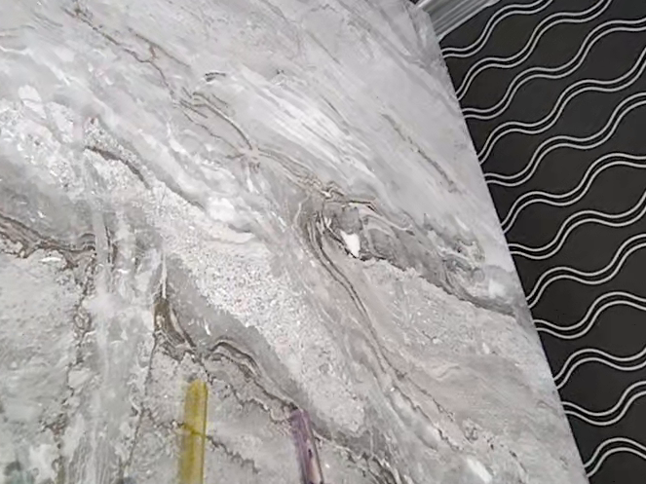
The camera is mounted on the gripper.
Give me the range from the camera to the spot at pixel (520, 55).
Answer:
around 78.4 cm
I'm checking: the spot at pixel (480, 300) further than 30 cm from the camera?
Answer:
yes
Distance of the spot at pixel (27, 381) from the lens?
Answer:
around 22.9 cm
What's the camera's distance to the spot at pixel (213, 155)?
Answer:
around 37.6 cm
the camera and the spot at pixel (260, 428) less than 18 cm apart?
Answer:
no
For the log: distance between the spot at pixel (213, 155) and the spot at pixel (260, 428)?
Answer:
around 14.8 cm
